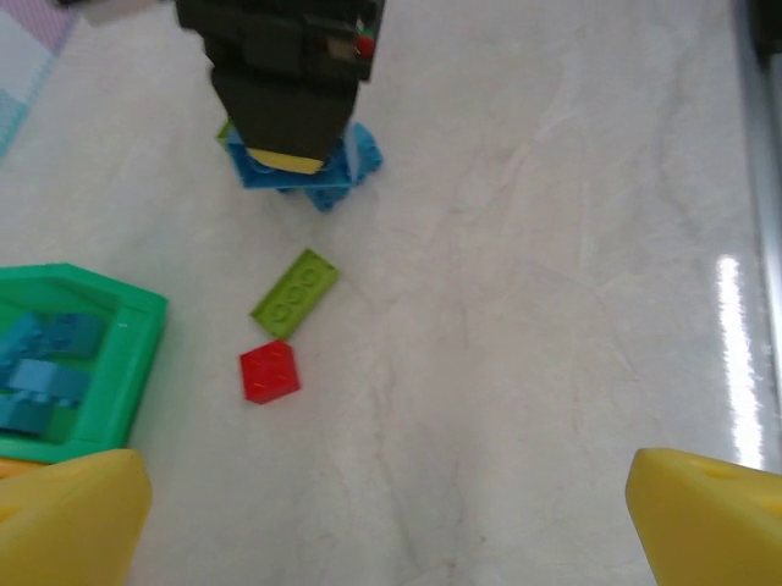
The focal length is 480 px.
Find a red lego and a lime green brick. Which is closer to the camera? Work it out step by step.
Red lego: pixel (270, 375), depth ≈ 30.4 cm
Lime green brick: pixel (310, 275), depth ≈ 33.7 cm
Comparison: 30.4 < 33.7
Closer to the camera: red lego
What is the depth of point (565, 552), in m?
0.24
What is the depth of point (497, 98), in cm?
35.9
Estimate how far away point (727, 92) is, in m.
0.30
